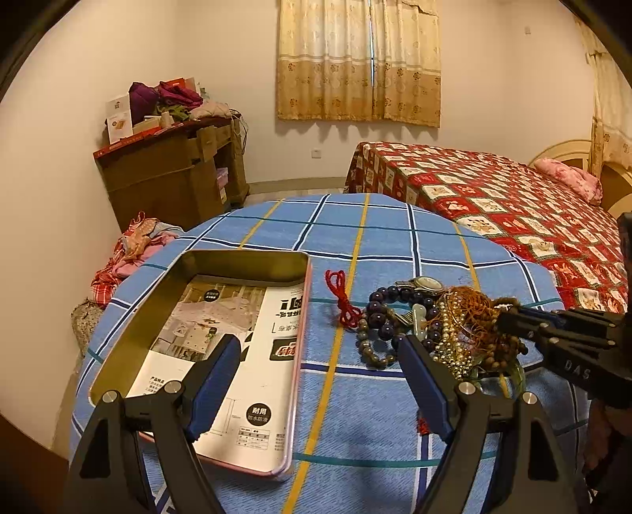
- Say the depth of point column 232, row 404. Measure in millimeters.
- Roughly 157 millimeters
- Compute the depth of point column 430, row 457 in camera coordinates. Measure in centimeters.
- Roughly 11.7 centimeters
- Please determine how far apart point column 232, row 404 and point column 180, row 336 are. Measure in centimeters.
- Roughly 9.4 centimeters
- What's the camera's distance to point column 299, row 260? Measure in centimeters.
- Roughly 24.6 centimeters
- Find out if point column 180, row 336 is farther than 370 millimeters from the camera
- No
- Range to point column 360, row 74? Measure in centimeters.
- Roughly 153.2 centimeters
